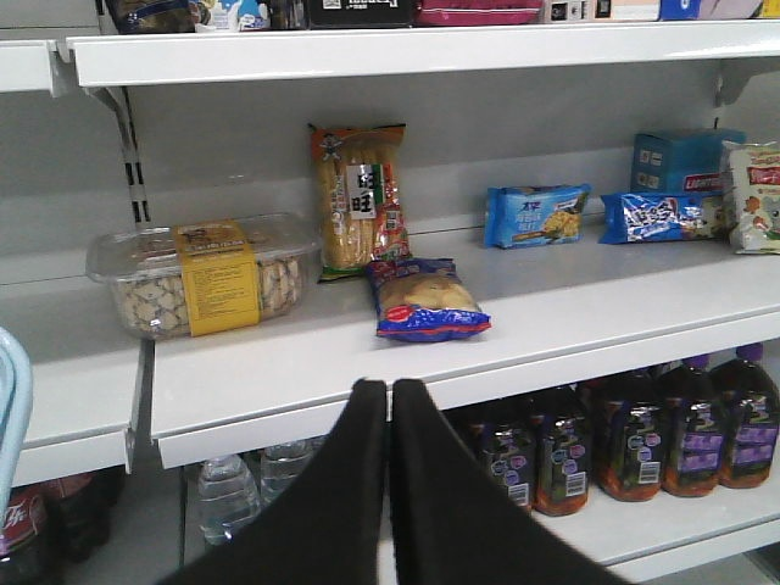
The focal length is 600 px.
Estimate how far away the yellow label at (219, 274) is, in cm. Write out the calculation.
True span ≈ 7.4 cm
Endpoints: (183, 281), (257, 268)
Span in pixels = √((257 − 183)² + (281 − 268)²) = 75 px
Depth = focal length × true span / span in pixels = 600 × 7.4 / 75 = 59.2 cm
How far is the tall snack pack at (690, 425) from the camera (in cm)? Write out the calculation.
True span ≈ 7.6 cm
Endpoints: (669, 427), (724, 424)
Span in pixels = √((724 − 669)² + (427 − 424)²) = 55 px
Depth = focal length × true span / span in pixels = 600 × 7.6 / 55 = 82.9 cm
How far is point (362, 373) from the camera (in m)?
0.564
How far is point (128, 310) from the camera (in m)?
0.606
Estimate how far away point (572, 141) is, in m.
0.947
